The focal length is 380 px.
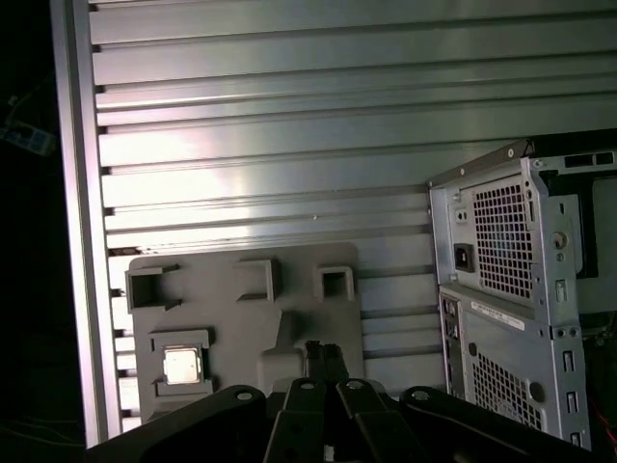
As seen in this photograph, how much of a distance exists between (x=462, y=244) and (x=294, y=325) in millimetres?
166

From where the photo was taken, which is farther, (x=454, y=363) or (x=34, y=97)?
(x=34, y=97)

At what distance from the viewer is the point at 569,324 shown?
0.201 meters

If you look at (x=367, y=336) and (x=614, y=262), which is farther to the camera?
(x=367, y=336)

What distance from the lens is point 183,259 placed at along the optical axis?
36.7 centimetres

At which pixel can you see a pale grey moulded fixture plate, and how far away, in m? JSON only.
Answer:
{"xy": [242, 319], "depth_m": 0.366}

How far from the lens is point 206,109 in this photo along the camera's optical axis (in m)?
0.371

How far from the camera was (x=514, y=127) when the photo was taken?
0.371 meters

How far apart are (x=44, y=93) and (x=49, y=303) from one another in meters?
0.666

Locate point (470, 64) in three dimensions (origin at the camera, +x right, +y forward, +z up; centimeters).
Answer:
(16.1, 37.0, 17.1)

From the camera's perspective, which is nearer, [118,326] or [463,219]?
[463,219]

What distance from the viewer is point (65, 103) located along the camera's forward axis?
14.50 inches

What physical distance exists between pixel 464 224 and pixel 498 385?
131 mm

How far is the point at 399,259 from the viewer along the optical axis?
0.373 meters

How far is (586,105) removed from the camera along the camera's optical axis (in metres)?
0.370

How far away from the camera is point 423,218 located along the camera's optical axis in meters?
0.372

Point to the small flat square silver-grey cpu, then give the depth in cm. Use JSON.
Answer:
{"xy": [180, 365], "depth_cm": 35.3}

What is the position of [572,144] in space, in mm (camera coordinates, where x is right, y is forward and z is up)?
(144, 205, 51)

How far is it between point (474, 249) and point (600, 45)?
25.3 cm
